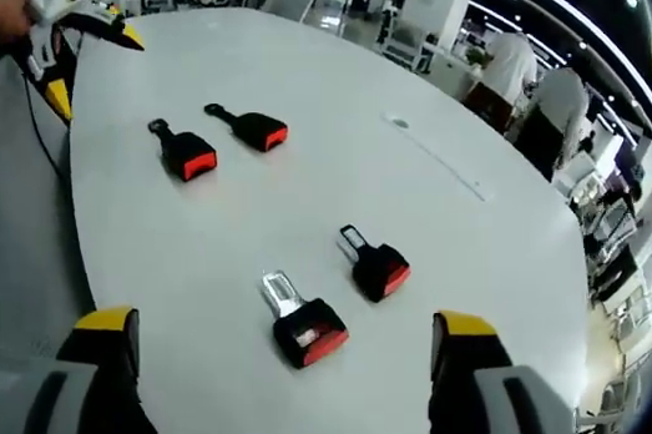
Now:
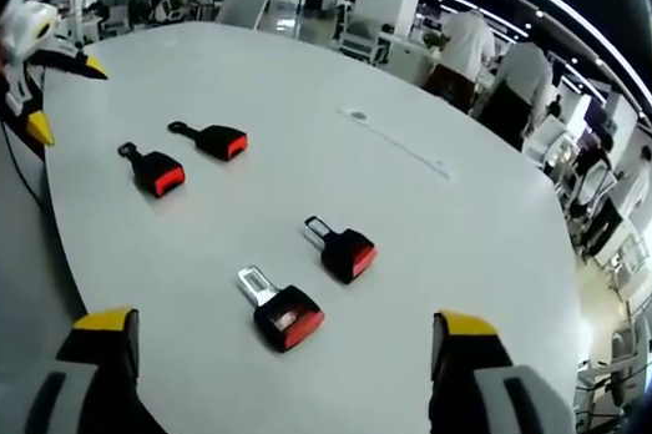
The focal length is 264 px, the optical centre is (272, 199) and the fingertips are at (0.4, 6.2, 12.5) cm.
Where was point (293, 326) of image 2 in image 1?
[315, 343]
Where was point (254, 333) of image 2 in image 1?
[272, 346]
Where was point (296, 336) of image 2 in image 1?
[316, 353]
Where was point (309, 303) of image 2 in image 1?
[335, 320]
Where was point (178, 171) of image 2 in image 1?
[211, 156]
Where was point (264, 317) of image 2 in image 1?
[285, 330]
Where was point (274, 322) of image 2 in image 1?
[295, 337]
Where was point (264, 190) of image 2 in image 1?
[300, 189]
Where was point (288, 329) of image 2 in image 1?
[309, 346]
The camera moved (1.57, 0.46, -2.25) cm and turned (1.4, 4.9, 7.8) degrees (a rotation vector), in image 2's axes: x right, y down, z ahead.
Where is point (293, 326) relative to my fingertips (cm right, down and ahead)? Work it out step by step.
In image 1: (315, 343)
Lens distortion: too large to triangulate
Depth by eye ≈ 19.6 cm
Right of the camera ≈ 1.7 cm
Down from the camera ≈ 10.3 cm
Offset = (right, down, depth) − fingertips = (1.7, 10.3, 19.6) − (0.4, 6.2, 12.5) = (1.3, 4.1, 7.1) cm
Would the fingertips close on that exact spot? no
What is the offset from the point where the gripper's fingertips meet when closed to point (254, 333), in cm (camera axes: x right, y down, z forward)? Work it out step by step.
In image 1: (272, 346)
Lens distortion: too large to triangulate
Depth by eye ≈ 21.1 cm
Right of the camera ≈ -1.5 cm
Down from the camera ≈ 11.8 cm
Offset = (right, down, depth) − fingertips = (-1.5, 11.8, 21.1) − (0.4, 6.2, 12.5) = (-1.9, 5.6, 8.6) cm
Would the fingertips close on that exact spot? no
